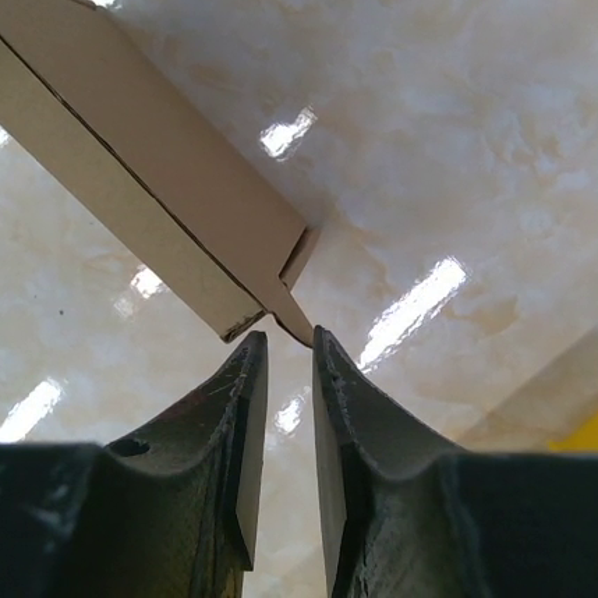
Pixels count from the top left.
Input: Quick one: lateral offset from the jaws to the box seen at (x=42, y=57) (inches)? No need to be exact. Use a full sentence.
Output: The off-center distance of the box seen at (x=42, y=57) from the gripper centerline is 3 in to the left.
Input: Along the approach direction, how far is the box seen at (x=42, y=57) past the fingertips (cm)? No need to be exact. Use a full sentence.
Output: In the gripper's forward direction, the gap from the tips to the box seen at (x=42, y=57) measures 6 cm.
